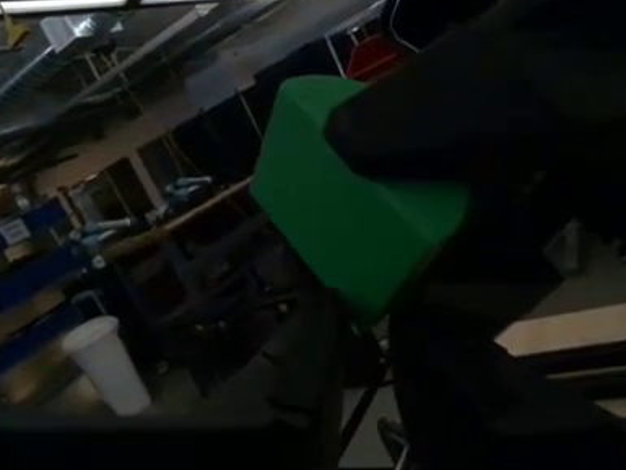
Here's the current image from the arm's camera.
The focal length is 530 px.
Operator: In this picture, how far from the camera is the surface at (64,153)? (in centimeters)
Robot: roughly 470 centimetres
Operator: In this picture, how far from the camera is the surface at (599,347)? (in centimeters)
Robot: roughly 61 centimetres
Operator: In this picture, how far from the camera is the surface at (8,280)? (in centimeters)
Robot: roughly 395 centimetres
Operator: In this picture, how far from the camera is the surface at (127,46)? (in centimeters)
Robot: roughly 466 centimetres
Operator: In this picture, how far from the camera is the surface at (594,57)? (in centimeters)
Robot: roughly 9 centimetres
